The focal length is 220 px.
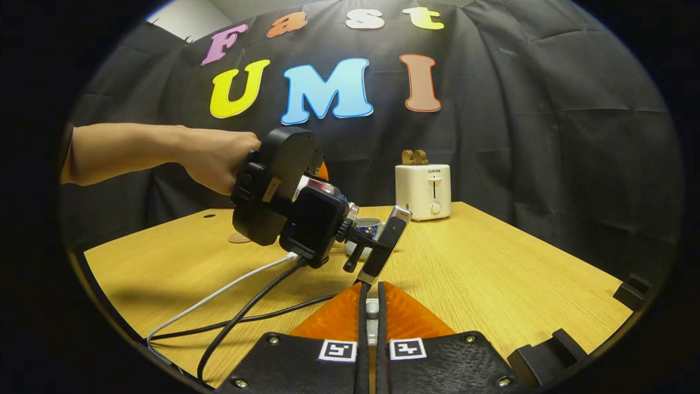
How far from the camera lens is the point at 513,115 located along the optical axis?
0.547 metres

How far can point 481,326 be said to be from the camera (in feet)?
0.461

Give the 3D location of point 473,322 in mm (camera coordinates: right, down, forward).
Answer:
(124, 151, 152)

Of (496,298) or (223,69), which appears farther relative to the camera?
(223,69)

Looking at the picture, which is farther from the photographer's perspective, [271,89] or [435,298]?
[271,89]

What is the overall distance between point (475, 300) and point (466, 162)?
0.679 metres

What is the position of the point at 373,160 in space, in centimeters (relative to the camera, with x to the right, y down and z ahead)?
(8.3, -15.1, 74.1)

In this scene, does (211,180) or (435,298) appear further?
(435,298)

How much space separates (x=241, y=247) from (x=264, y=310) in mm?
256

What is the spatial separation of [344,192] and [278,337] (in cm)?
71.4

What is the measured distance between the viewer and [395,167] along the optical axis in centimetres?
74.4

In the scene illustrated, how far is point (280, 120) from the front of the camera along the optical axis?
2.370 feet

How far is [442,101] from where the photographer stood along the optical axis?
69.6 cm

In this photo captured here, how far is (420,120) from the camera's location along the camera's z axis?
712 mm

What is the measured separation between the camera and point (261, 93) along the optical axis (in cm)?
70.5

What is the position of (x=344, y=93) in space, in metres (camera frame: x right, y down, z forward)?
(-0.029, -0.439, 0.697)

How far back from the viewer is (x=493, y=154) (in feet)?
2.107

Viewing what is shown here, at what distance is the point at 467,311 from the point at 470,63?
1.013 m

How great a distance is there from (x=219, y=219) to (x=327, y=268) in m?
0.572

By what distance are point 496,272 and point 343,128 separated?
679mm

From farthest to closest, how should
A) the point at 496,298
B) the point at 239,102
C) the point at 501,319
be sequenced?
1. the point at 239,102
2. the point at 496,298
3. the point at 501,319

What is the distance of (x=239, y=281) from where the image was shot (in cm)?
27.0

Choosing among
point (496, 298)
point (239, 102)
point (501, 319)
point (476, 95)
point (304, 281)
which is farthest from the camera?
point (239, 102)
